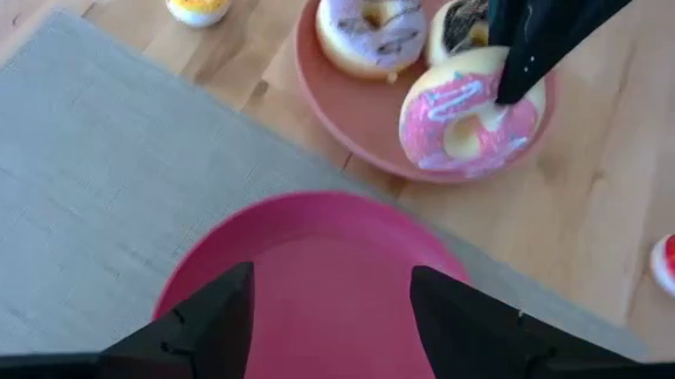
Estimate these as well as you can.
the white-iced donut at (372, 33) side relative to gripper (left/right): right
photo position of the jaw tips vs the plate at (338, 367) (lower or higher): higher
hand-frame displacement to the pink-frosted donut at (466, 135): right by 9 cm, up by 2 cm, forward by 14 cm
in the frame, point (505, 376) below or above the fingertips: below
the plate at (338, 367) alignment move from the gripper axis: right by 1 cm, down by 11 cm
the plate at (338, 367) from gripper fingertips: 14 cm
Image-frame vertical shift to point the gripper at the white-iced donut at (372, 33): up
